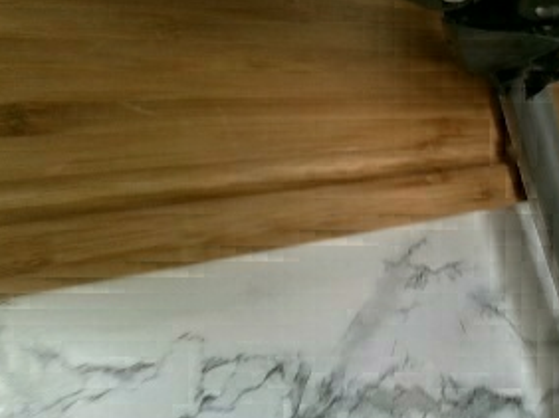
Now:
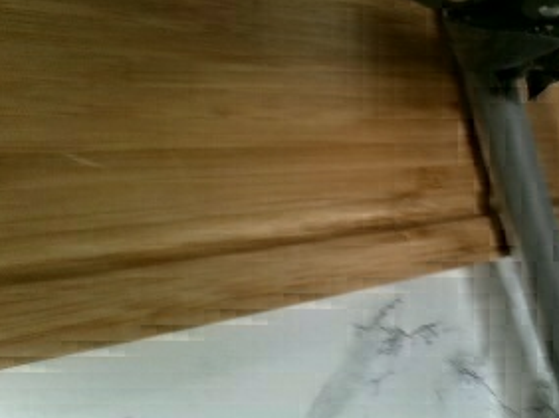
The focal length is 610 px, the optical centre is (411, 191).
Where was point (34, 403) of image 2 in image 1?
[105, 319]
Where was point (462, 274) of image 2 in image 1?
[483, 216]
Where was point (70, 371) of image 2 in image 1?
[134, 293]
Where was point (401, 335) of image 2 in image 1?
[427, 271]
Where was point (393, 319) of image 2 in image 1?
[419, 257]
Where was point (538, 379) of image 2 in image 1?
[554, 315]
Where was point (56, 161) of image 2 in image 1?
[116, 109]
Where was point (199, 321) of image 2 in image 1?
[243, 251]
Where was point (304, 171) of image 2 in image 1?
[334, 119]
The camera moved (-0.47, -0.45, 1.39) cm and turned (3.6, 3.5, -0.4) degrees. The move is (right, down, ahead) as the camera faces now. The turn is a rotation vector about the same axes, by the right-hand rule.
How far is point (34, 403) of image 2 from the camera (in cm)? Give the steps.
Match in image 1: (105, 319)
Lens distortion: small
Without the rotation = (105, 319) rotated by (-3.6, -3.5, 0.4) degrees = (50, 362)
Disparity in y = 362 - 403 = -41 px
Pixels from centre = 362 - 191 = 171 px
Depth = (focal length × move down - pixels from centre × move ahead) / disparity = (610 × (-0.45) - 171 × 1.39) / (-41) = (-274.5 - 237.69) / (-41) = -512.19 / (-41) = 12.5 cm
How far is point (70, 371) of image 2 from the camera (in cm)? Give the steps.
Match in image 1: (134, 293)
Lens distortion: small
Without the rotation = (134, 293) rotated by (-3.6, -3.5, 0.4) degrees = (83, 335)
Disparity in y = 335 - 371 = -36 px
Pixels from centre = 335 - 191 = 144 px
Depth = (focal length × move down - pixels from centre × move ahead) / disparity = (610 × (-0.45) - 144 × 1.39) / (-36) = (-274.5 - 200.16) / (-36) = -474.66 / (-36) = 13.2 cm
